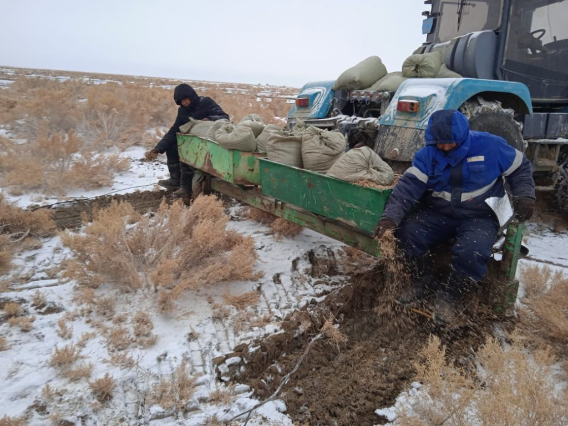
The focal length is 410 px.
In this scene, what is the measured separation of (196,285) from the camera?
10.5 feet

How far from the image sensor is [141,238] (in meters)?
3.64

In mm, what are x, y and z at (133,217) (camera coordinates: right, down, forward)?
(-1477, 41, 4043)

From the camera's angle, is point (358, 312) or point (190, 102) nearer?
point (358, 312)

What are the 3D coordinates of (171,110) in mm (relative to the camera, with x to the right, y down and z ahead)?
(-3244, -2972, 11906)

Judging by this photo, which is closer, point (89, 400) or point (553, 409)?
point (553, 409)

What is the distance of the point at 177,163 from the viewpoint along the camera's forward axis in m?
5.91

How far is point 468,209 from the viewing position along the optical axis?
2.91 meters

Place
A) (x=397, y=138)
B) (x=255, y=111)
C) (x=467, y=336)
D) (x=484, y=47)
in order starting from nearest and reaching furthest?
(x=467, y=336) < (x=397, y=138) < (x=484, y=47) < (x=255, y=111)

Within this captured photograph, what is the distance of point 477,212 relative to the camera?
9.50 feet

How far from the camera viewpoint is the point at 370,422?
2.16 m

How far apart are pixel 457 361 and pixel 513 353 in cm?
58

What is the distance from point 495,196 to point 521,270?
3.57ft

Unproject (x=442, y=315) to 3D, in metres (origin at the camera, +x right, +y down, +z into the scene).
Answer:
(1.08, 0.70, 2.80)

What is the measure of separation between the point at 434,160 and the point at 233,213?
9.48 ft

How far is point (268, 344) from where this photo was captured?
276 centimetres

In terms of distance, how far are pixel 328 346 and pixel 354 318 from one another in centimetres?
42

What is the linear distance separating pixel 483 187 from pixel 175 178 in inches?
168

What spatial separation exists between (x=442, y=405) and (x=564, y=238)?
355 cm

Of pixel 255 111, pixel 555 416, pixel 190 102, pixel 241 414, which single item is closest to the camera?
pixel 555 416

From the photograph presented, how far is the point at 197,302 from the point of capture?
3225mm

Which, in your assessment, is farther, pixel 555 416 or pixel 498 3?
pixel 498 3

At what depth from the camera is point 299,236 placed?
14.7ft
